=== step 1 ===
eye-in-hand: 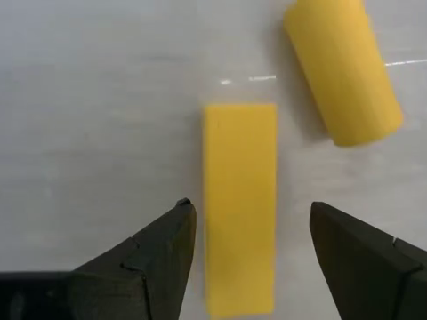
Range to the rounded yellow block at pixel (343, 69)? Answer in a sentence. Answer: The camera's distance to the rounded yellow block at pixel (343, 69) comes out to 4.0 in.
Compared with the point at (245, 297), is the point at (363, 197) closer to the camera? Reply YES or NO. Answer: NO
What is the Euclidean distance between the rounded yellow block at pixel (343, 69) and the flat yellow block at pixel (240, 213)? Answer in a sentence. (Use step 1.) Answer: Between the rounded yellow block at pixel (343, 69) and the flat yellow block at pixel (240, 213), the distance is 2.6 in.
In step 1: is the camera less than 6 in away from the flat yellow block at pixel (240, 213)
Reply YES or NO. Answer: YES
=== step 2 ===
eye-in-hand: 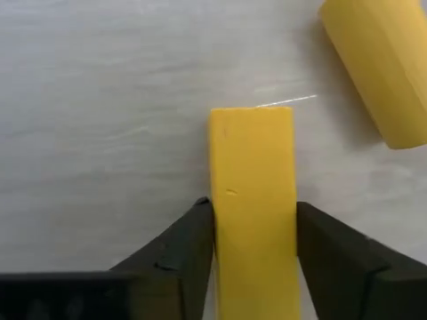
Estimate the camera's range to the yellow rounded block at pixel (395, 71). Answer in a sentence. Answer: Measured from the camera, the yellow rounded block at pixel (395, 71) is 3.6 in away.
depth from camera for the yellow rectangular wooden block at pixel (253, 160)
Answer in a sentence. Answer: The distance between the lens and the yellow rectangular wooden block at pixel (253, 160) is 3.8 in.
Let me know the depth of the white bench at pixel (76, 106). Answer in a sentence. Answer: Judging by eye, the white bench at pixel (76, 106) is 4.0 in from the camera.
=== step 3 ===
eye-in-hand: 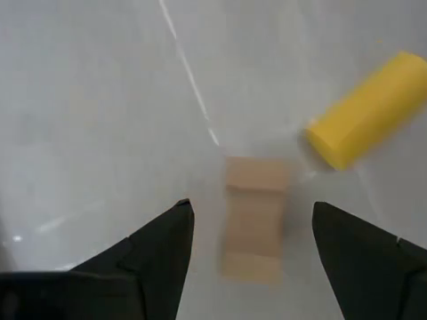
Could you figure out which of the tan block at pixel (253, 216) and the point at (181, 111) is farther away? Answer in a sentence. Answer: Out of the tan block at pixel (253, 216) and the point at (181, 111), the one further from the camera is the point at (181, 111).
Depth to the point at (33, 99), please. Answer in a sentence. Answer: The camera is separated from the point at (33, 99) by 7.5 in.
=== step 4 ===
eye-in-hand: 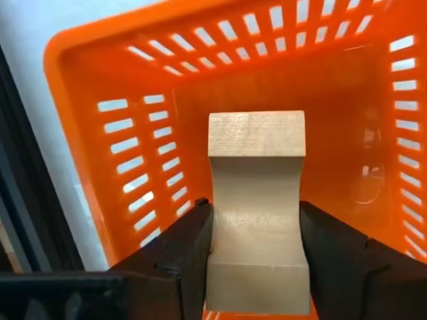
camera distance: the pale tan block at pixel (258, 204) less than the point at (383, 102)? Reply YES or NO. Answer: YES
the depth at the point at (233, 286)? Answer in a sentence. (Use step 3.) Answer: From the lens, the point at (233, 286) is about 6.4 in away.
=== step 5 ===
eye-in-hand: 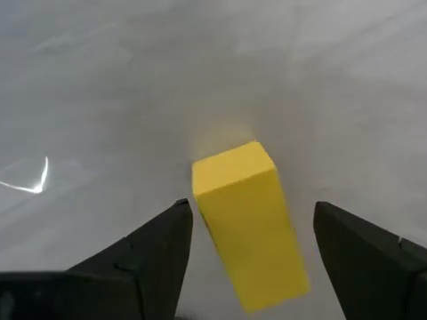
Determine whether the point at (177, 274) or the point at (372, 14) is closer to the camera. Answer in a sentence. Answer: Depth-wise, of the point at (177, 274) and the point at (372, 14), the nearer is the point at (177, 274).
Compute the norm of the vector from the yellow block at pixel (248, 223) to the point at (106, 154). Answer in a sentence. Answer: Measured point to point, the yellow block at pixel (248, 223) and the point at (106, 154) are 2.5 in apart.
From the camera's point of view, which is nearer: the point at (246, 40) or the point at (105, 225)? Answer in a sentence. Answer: Looking at the point at (246, 40) and the point at (105, 225), the camera sits closer to the point at (246, 40).
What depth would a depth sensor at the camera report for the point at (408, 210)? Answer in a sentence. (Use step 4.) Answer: The distance from the camera to the point at (408, 210) is 4.6 in.
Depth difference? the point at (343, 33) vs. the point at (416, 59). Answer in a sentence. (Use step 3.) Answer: Seen from the camera, the point at (343, 33) lies further off than the point at (416, 59) by about 1.4 in.
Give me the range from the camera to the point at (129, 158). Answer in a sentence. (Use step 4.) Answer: The depth of the point at (129, 158) is 4.2 in.
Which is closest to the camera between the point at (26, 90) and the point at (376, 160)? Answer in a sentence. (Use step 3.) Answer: Comparing the point at (26, 90) and the point at (376, 160), the smaller distance from the camera belongs to the point at (376, 160).
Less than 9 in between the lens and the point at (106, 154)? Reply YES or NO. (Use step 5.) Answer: YES
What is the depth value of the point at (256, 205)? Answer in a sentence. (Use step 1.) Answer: The depth at the point at (256, 205) is 4.3 in.
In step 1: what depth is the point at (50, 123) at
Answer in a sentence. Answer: The point at (50, 123) has a depth from the camera of 4.7 in.
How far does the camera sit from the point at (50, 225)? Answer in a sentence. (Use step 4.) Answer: The range from the camera to the point at (50, 225) is 6.6 in.
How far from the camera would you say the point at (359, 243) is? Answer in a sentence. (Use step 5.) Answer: Judging by eye, the point at (359, 243) is 2.9 in from the camera.
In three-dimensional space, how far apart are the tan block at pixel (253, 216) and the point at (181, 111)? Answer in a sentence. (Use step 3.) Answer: The real-world distance between the tan block at pixel (253, 216) and the point at (181, 111) is approximately 3.0 in.
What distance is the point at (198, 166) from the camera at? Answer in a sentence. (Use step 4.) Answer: Relative to the camera, the point at (198, 166) sits at a depth of 5.5 in.
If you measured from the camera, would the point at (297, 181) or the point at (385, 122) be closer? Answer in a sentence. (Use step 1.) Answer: Of the point at (297, 181) and the point at (385, 122), the lower depth value goes to the point at (385, 122).
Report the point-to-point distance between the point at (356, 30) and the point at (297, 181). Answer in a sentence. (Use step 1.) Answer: The distance from the point at (356, 30) to the point at (297, 181) is 2.6 in.
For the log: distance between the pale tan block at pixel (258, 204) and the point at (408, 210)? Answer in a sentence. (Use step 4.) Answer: distance from the pale tan block at pixel (258, 204) to the point at (408, 210) is roughly 2.9 in
